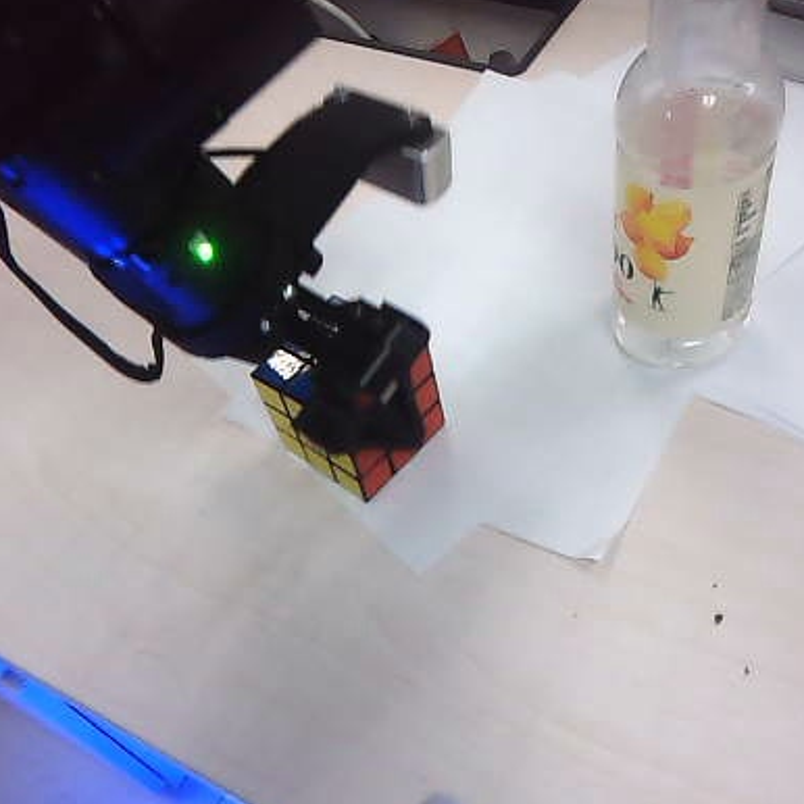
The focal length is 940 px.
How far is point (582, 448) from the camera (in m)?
0.44
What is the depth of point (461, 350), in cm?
48.3
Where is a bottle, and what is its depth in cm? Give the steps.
Pixel: (692, 178)
Edge pixels: (616, 175), (772, 179)
Size in pixels = √((772 − 616)² + (179 − 175)²) = 156 px
Physical size ≈ 6.1 cm
Depth = focal length × physical size ÷ size in pixels = 940 × 6.1 ÷ 156 = 36.8 cm
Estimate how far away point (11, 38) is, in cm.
25.3
